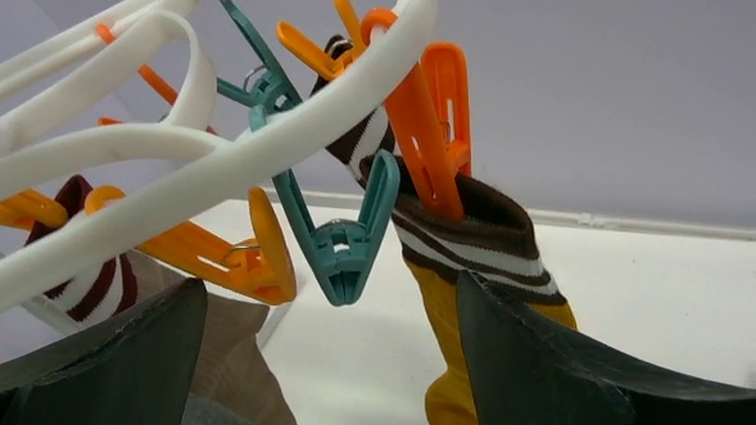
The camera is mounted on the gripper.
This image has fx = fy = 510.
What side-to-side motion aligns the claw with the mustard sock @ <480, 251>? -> Probably 0.051m right.
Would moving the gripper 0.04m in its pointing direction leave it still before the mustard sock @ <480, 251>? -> nope
